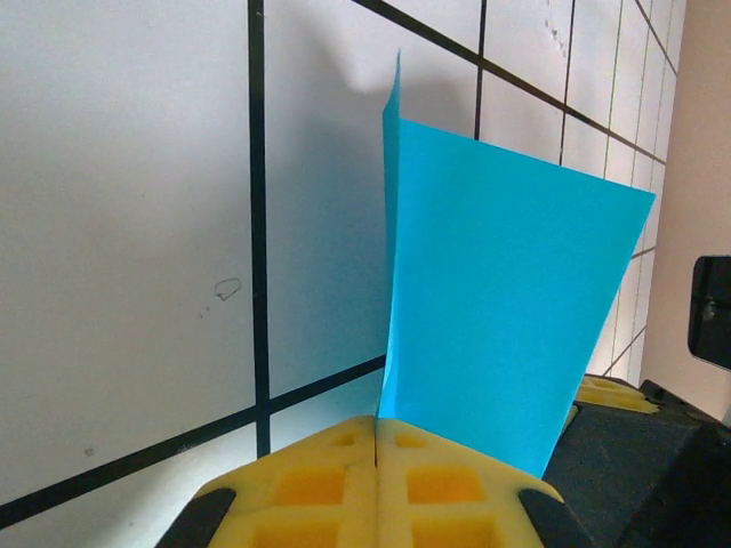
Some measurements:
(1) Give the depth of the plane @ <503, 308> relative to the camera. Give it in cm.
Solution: 11 cm
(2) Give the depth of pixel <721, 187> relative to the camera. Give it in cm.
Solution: 55 cm
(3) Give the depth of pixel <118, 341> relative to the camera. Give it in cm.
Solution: 8 cm
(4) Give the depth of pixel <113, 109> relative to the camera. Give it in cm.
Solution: 7 cm
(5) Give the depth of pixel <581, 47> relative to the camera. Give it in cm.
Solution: 25 cm
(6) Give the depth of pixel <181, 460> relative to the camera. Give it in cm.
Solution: 9 cm
